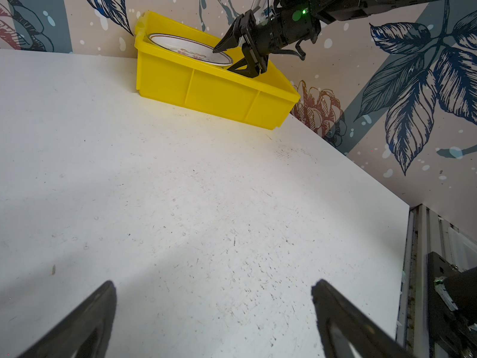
Q: How far is the bin seen at (x=208, y=89) from the end of the gripper fingers (mm)? Roughly is fine. Just the number.
A: 391
